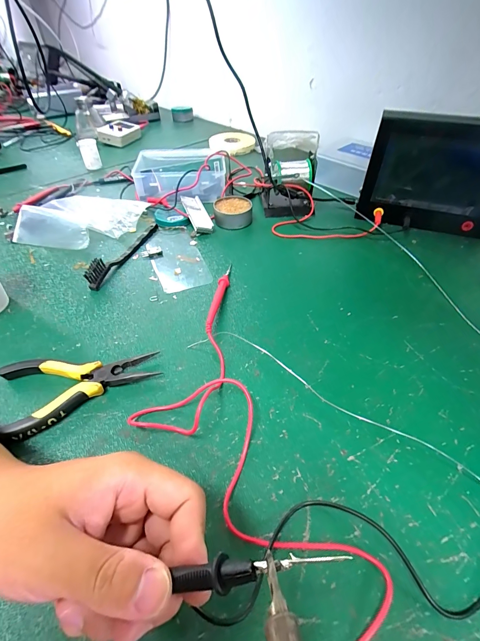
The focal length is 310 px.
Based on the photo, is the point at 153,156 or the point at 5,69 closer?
the point at 153,156

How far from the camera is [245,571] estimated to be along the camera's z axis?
128mm

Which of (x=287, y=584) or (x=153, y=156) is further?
(x=153, y=156)

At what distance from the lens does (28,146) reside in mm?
804

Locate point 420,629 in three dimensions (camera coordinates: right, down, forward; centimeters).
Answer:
(11.1, 19.1, 19.3)

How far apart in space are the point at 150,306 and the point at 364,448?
0.924 feet

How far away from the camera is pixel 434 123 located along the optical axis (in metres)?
0.42

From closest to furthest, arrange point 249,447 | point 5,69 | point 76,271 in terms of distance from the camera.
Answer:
point 249,447, point 76,271, point 5,69

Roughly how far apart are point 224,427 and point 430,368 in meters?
0.22

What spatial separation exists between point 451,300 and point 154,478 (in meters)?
0.41

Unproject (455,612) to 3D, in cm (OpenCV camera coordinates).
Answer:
(13.7, 18.5, 19.8)

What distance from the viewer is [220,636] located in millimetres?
191

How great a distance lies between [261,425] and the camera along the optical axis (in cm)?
28.4

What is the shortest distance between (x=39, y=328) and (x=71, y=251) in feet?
0.51

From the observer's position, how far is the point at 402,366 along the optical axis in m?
0.33

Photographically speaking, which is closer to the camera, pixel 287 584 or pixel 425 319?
pixel 287 584

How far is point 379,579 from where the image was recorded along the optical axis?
0.684ft

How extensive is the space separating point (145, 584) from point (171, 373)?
0.20 metres

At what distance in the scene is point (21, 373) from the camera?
315mm

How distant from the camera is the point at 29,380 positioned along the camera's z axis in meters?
0.32

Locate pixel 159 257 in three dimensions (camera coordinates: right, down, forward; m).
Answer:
(-0.119, -0.093, 0.463)

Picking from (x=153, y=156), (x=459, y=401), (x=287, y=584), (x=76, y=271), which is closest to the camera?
(x=287, y=584)

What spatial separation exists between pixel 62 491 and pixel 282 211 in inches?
20.01
